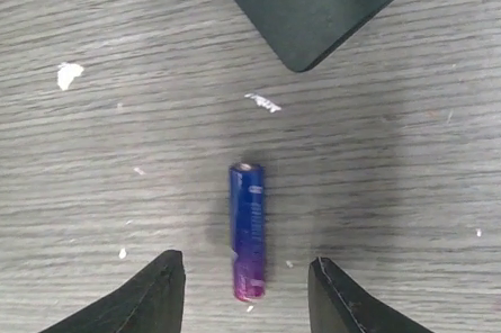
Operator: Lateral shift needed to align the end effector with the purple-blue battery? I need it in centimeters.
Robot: 0.1 cm to the right.
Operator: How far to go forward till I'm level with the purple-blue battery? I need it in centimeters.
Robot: 0.9 cm.
